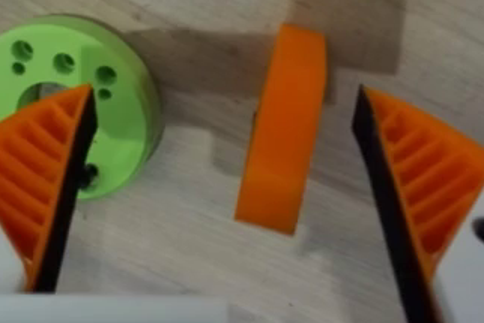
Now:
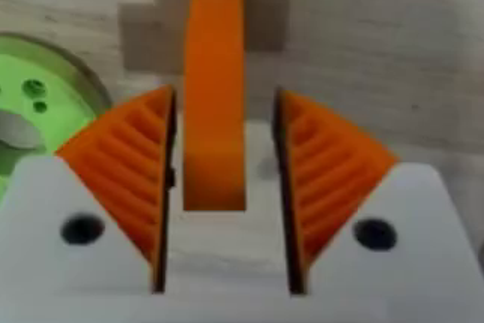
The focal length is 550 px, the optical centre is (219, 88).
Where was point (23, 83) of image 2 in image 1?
[98, 68]
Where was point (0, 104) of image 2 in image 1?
[69, 82]
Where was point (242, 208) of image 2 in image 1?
[291, 232]
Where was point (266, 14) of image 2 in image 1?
[338, 68]
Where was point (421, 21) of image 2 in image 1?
[481, 115]
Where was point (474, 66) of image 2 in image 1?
out of view
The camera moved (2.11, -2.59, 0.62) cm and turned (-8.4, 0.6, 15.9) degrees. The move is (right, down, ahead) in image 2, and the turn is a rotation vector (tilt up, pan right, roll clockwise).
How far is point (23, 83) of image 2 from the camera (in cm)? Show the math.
Match in image 1: (98, 68)
Lens distortion: small
With the camera's turn undone = (98, 68) rotated by (8.4, -0.6, -15.9) degrees = (78, 23)
Disparity in y = 23 - 83 = -60 px
Pixels from centre = 23 - 88 = -65 px
Depth = (focal length * move down - pixels from centre * move ahead) / disparity = (550 * (-2.59) - (-65) * 0.62) / (-60) = (-1424.5 - (-40.3)) / (-60) = -1384.2 / (-60) = 23.1 cm
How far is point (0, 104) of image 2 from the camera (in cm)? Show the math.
Match in image 1: (69, 82)
Lens distortion: small
With the camera's turn undone = (69, 82) rotated by (8.4, -0.6, -15.9) degrees = (55, 44)
Disparity in y = 44 - 104 = -60 px
Pixels from centre = 44 - 88 = -44 px
Depth = (focal length * move down - pixels from centre * move ahead) / disparity = (550 * (-2.59) - (-44) * 0.62) / (-60) = (-1424.5 - (-27.28)) / (-60) = -1397.22 / (-60) = 23.3 cm
